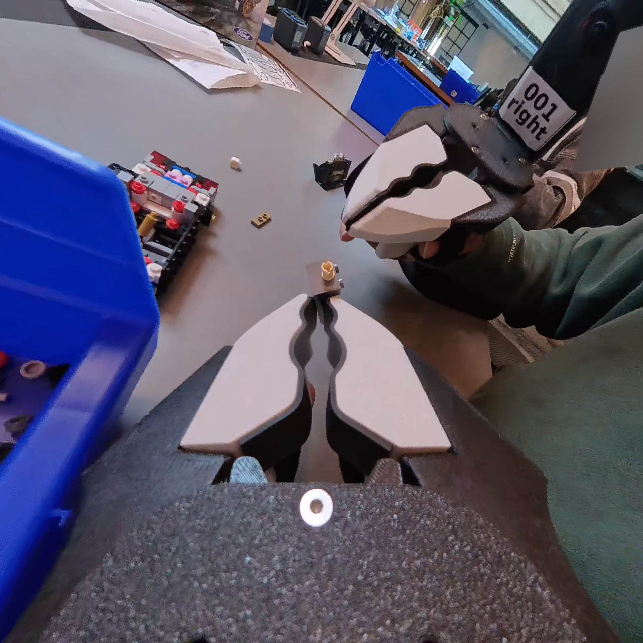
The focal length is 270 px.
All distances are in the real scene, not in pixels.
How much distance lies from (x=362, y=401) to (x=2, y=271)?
0.393 feet

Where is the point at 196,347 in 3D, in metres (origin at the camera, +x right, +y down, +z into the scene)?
(-0.074, 0.015, 0.159)

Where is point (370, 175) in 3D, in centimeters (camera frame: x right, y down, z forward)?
(2.6, -7.6, 14.1)

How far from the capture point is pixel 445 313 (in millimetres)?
327

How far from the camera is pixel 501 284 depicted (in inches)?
12.48

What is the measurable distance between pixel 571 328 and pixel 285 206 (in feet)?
1.132

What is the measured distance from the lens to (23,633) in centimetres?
3.8

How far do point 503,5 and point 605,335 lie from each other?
719.6 centimetres

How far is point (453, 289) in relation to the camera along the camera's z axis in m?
0.337

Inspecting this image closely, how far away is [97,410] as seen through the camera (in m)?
0.083

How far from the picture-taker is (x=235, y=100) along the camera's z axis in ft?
1.171

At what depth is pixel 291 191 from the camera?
0.305 metres

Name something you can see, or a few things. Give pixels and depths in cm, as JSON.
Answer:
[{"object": "black sub-assembly", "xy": [332, 171], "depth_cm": 34.2}, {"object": "half-built lego car", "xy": [170, 205], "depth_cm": 18.4}, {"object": "grey table", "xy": [243, 115], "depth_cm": 34.5}, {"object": "blue bin", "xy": [69, 264], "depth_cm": 8.5}, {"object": "loose tan plate", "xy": [261, 220], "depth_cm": 24.4}, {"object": "small grey brick", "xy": [322, 280], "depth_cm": 12.3}]

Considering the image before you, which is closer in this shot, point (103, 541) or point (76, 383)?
point (103, 541)

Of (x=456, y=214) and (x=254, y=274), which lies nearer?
(x=456, y=214)

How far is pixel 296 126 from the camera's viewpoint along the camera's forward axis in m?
0.412

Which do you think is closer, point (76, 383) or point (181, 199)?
point (76, 383)

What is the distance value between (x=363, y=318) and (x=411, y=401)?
4.2 centimetres
